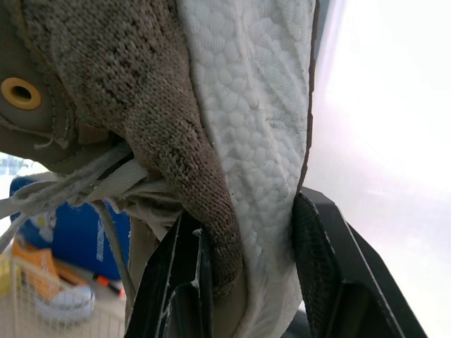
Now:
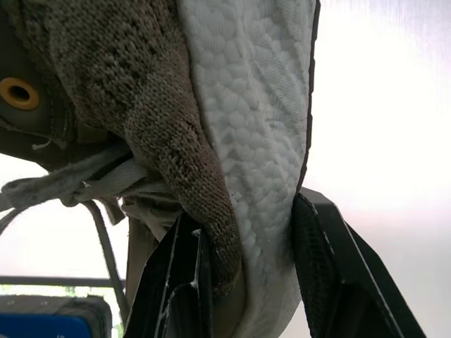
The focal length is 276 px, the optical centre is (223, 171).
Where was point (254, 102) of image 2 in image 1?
moved
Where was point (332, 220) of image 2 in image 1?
on the gripper
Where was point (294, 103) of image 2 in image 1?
moved
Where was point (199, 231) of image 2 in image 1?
on the gripper
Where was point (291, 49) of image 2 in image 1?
moved
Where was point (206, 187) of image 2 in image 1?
moved
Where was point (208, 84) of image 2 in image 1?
moved
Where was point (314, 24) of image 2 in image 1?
on the gripper
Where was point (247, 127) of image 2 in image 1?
moved
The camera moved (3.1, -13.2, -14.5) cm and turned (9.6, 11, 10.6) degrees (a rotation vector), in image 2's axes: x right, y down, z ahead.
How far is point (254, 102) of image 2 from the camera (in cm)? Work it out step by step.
Match in image 1: it moved, so can't triangulate
Depth by eye ≈ 7.5 cm
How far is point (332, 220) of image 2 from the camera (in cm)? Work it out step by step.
Match in image 1: it moves with the camera, so can't triangulate
Depth by eye ≈ 7.5 cm
